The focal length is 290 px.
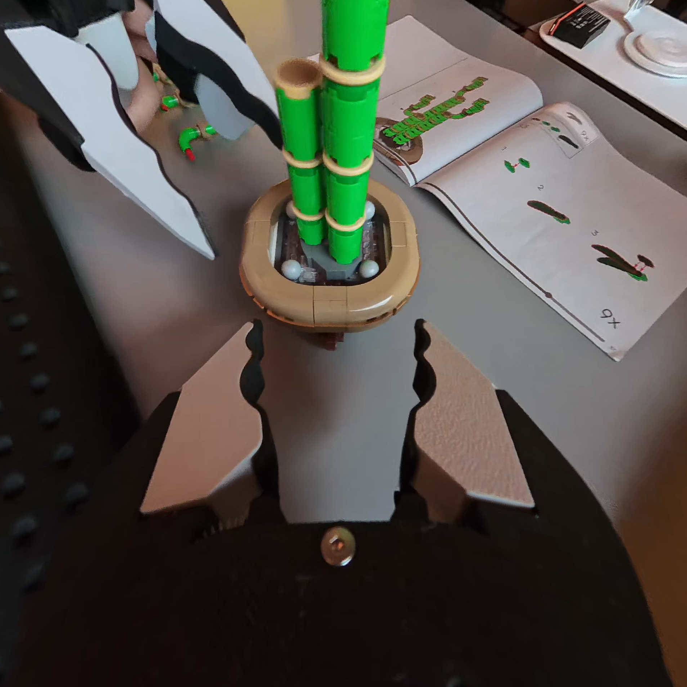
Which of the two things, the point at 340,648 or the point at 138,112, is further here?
the point at 138,112

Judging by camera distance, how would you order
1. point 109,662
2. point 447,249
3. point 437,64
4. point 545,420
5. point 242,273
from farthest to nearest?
point 437,64 > point 447,249 > point 545,420 > point 242,273 > point 109,662

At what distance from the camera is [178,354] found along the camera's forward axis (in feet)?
0.599

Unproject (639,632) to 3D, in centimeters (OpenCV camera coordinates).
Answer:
(4.5, 4.4, 4.4)

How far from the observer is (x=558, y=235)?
0.224 m

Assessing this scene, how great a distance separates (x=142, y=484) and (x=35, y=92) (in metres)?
0.159

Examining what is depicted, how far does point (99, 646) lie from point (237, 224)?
229 mm

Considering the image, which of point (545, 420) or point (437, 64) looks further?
point (437, 64)

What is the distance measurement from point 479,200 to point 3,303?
0.325 metres

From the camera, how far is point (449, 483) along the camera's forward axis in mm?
64

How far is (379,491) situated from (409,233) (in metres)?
0.140

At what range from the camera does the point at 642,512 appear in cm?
15.6

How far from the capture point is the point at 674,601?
142mm

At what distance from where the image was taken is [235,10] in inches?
13.01

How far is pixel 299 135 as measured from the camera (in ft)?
0.322

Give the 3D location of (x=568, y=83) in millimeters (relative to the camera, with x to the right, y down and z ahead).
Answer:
(230, -265, 296)

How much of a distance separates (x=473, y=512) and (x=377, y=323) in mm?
99

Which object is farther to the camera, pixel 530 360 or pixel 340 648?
pixel 530 360

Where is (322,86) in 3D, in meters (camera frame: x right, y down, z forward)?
(-0.006, -0.075, 0.084)

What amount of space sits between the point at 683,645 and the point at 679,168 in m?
0.346

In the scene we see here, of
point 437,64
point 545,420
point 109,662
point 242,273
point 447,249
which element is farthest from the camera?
point 437,64

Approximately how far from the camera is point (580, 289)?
0.680 feet

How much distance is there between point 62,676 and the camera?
3.9 cm
